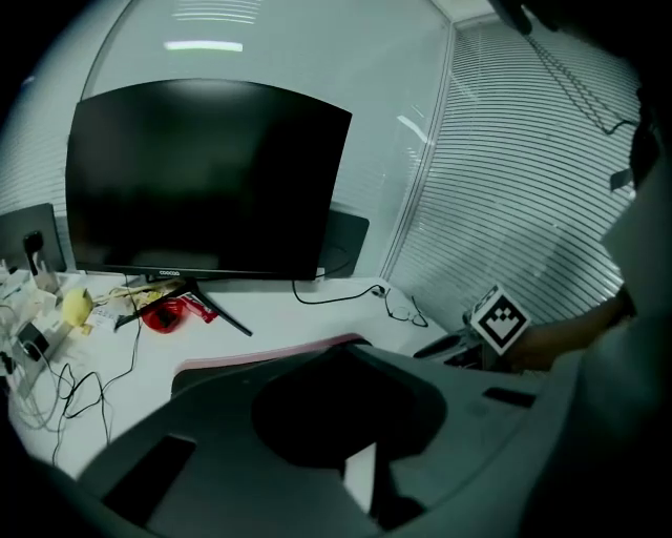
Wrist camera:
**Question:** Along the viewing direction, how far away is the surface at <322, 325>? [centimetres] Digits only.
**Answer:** 38.5

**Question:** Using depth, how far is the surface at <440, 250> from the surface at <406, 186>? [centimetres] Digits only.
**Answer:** 30.2

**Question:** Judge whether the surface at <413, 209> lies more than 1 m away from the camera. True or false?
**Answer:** false

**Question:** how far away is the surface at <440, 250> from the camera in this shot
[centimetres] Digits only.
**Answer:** 54.9

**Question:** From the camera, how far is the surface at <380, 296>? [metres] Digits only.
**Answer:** 0.588

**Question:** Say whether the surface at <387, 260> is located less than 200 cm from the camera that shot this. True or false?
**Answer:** true

